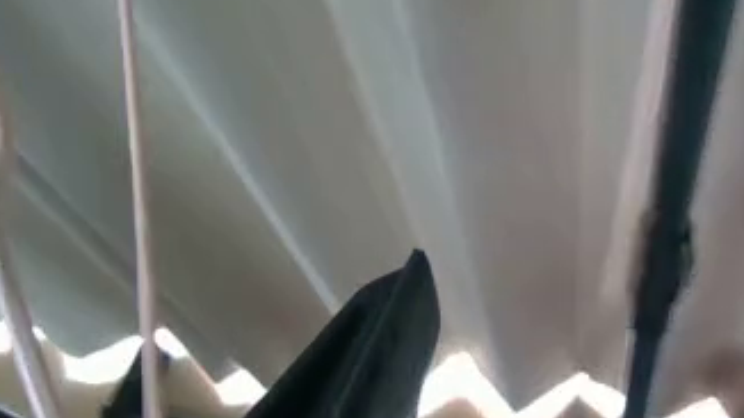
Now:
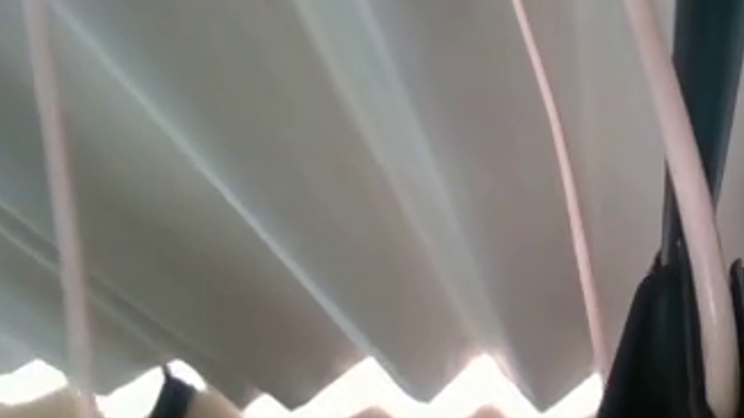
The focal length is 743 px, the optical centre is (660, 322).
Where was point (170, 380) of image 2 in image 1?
[148, 346]
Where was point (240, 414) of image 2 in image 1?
[214, 386]
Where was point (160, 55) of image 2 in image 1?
[195, 21]
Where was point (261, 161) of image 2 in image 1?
[274, 132]
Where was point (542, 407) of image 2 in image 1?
[515, 404]
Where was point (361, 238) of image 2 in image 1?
[358, 218]
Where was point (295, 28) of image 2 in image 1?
[326, 8]
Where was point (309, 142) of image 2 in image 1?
[322, 118]
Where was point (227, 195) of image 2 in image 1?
[235, 162]
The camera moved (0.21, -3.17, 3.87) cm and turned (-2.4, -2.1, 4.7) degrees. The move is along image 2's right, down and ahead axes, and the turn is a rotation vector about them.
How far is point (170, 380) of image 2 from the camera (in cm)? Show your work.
Match in image 1: (148, 346)
Lens distortion: too large to triangulate
Depth ≈ 104.0 cm
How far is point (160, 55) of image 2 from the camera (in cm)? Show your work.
Match in image 1: (195, 21)
Lens distortion: too large to triangulate
Depth ≈ 48.9 cm
